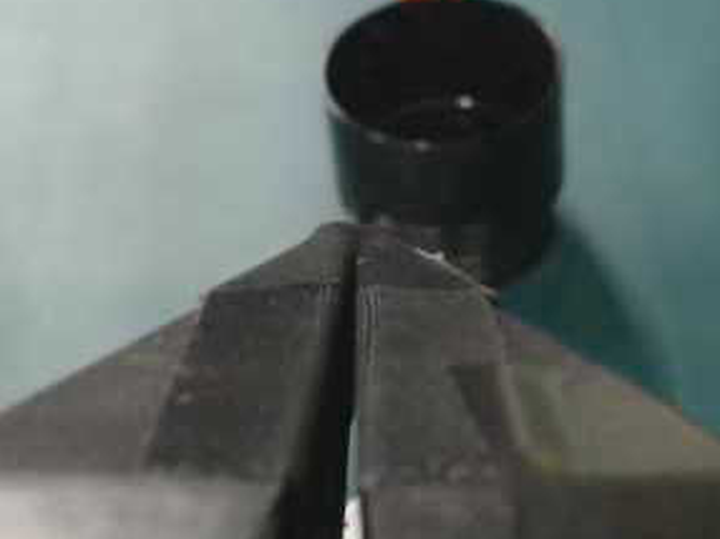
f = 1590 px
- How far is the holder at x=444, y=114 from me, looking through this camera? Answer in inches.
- 21.0 inches
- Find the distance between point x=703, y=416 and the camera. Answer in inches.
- 17.4 inches
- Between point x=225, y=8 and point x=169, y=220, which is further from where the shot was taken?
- Point x=225, y=8
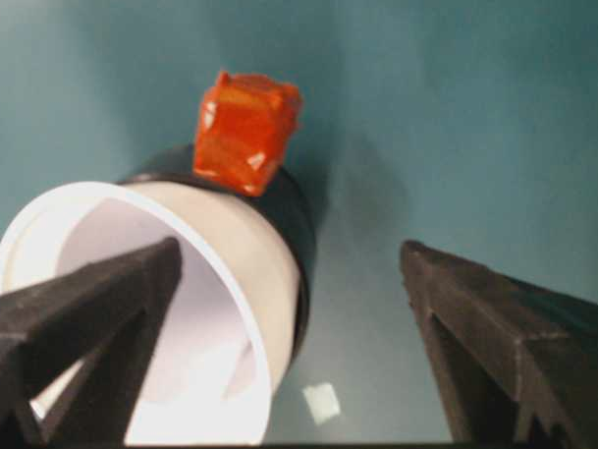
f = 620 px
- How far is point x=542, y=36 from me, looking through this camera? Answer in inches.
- 7.9 inches
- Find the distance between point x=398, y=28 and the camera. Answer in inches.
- 8.0 inches
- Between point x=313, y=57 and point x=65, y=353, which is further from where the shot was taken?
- Point x=313, y=57
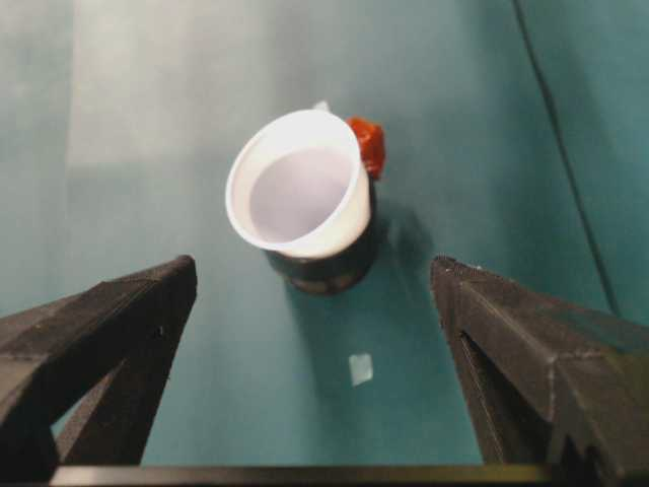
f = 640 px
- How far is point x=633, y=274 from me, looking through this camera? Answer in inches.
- 14.8 inches
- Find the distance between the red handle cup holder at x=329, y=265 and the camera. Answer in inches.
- 14.1 inches
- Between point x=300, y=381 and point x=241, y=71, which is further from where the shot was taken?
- Point x=241, y=71
